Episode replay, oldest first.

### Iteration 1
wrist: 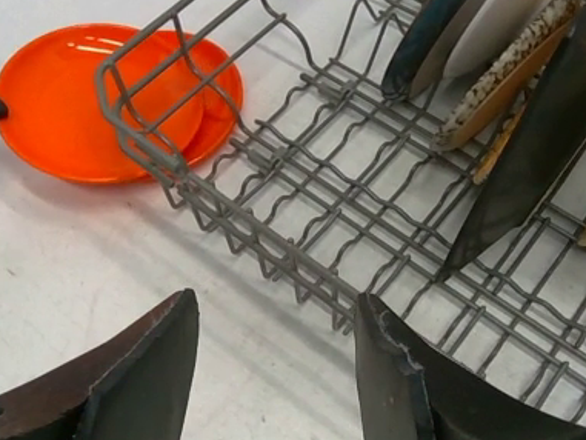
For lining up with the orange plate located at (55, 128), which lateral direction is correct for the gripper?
left
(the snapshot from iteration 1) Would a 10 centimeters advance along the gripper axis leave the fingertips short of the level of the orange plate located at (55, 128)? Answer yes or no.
yes

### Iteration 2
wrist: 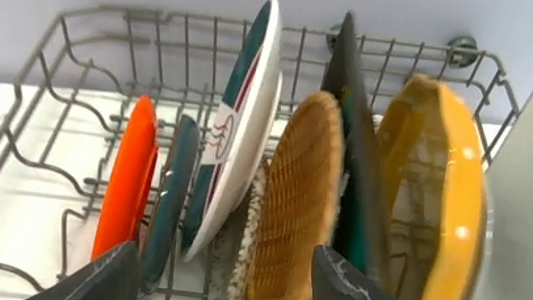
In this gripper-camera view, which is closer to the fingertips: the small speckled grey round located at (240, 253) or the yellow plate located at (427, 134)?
the small speckled grey round
